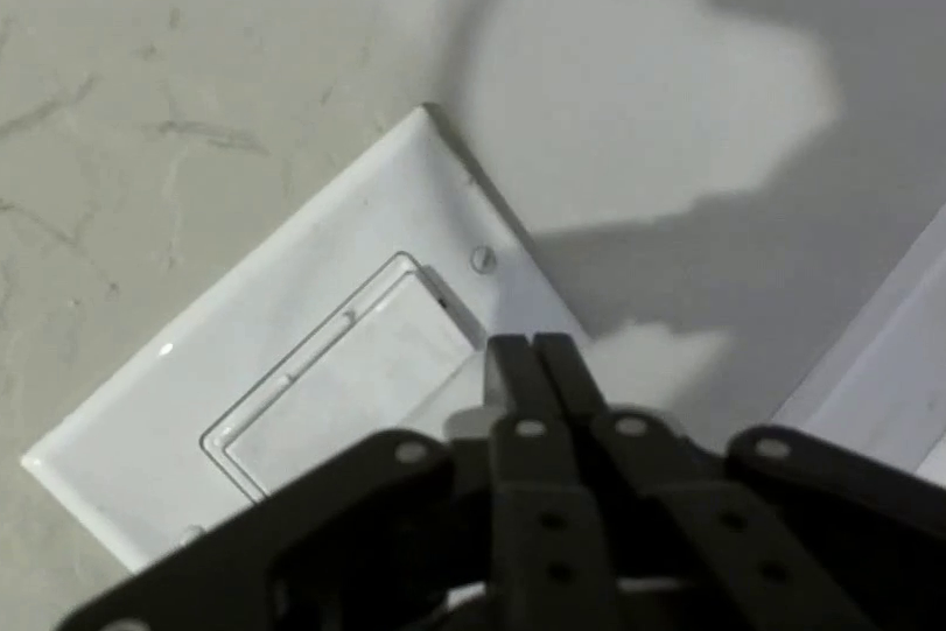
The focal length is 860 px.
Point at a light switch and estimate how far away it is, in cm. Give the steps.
Pixel: (236, 339)
Endpoints: (113, 554), (509, 218)
Apparent span = √((509 - 113)² + (554 - 218)²) = 519 px
Actual span ≈ 13.1 cm
Distance from the camera = focal length · actual span / apparent span = 860 · 13.1 / 519 = 21.7 cm
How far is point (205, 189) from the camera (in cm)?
19.7
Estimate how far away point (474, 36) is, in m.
0.222
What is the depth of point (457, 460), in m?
0.130
